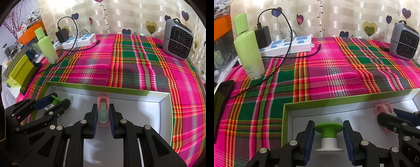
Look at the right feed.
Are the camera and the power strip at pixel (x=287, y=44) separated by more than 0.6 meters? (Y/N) N
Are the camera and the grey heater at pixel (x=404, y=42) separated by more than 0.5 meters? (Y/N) N
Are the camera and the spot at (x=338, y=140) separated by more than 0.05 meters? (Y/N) Y
